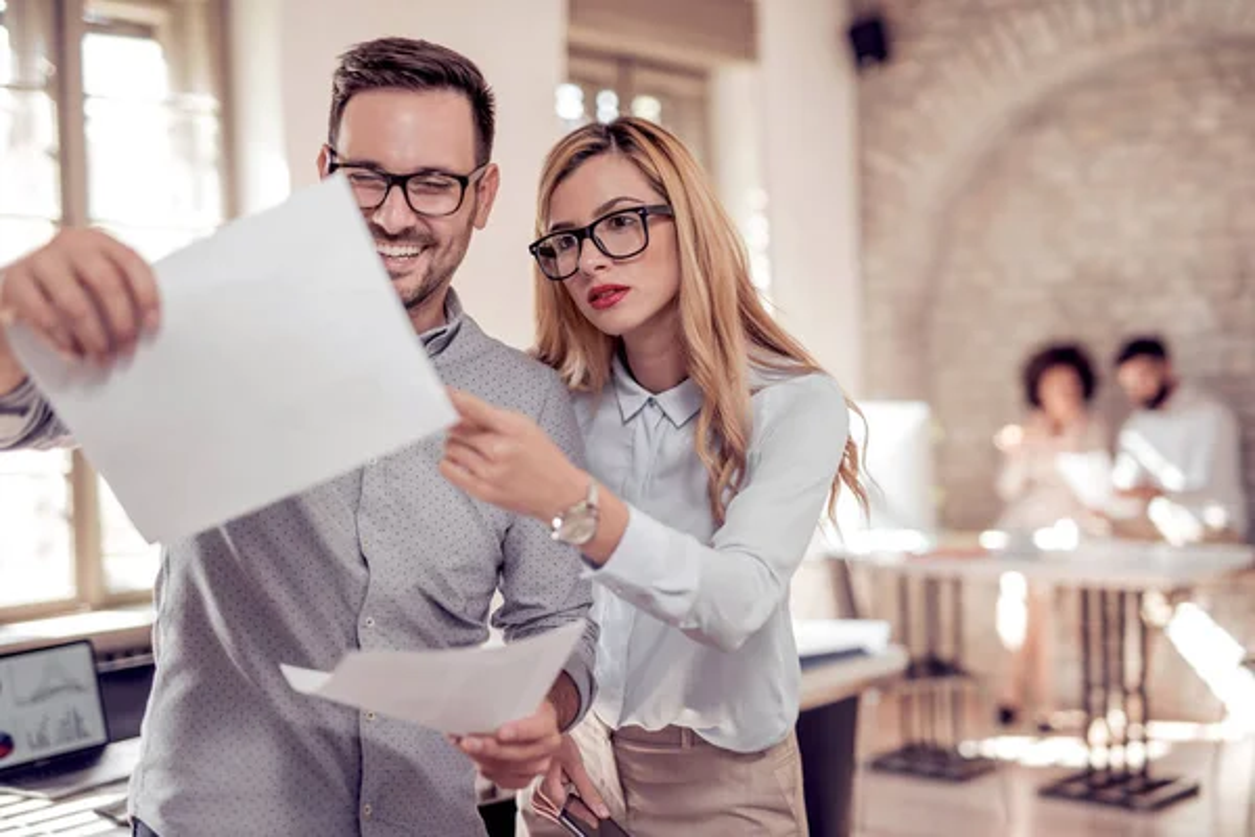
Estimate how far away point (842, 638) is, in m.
3.205
